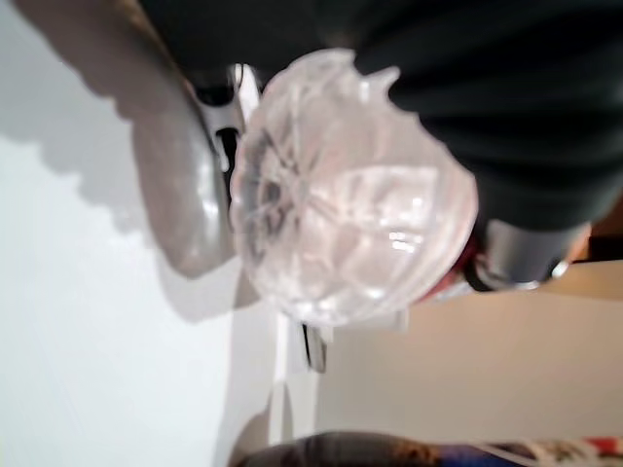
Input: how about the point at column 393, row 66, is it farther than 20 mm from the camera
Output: yes
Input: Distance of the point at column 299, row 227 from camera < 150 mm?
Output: yes
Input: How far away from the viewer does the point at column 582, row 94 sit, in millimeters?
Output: 45 mm
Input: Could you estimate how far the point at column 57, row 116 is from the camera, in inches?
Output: 2.9 in
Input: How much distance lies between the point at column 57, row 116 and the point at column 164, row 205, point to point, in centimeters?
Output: 4.2 cm
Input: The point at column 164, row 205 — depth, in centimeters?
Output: 11.2 cm
